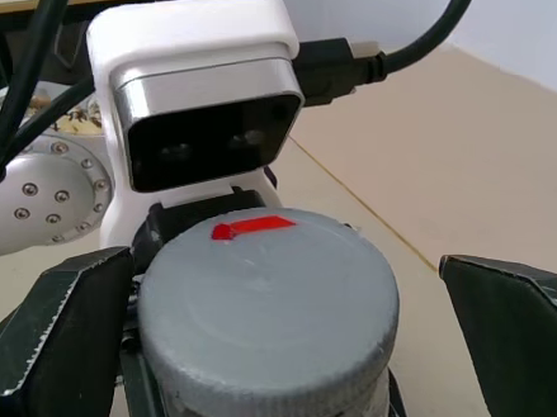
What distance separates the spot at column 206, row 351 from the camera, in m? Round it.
0.08 m
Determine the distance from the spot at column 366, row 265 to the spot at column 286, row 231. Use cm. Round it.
2 cm
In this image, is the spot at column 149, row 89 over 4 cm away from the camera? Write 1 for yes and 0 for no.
1
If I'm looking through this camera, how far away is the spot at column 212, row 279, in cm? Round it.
9 cm
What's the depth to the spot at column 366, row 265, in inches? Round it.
4 in
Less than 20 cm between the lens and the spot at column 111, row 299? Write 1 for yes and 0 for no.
1
